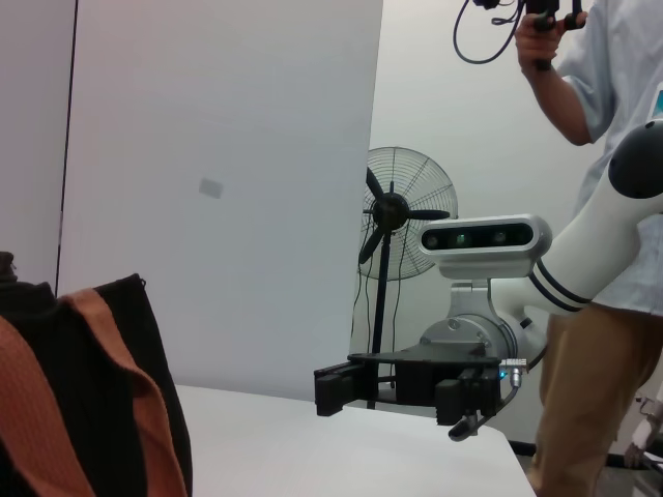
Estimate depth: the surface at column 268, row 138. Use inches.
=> 31.3
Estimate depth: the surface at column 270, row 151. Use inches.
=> 31.4
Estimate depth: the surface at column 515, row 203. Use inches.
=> 80.2
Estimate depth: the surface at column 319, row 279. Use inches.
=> 32.0
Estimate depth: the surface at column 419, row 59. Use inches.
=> 79.3
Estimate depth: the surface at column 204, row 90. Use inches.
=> 31.4
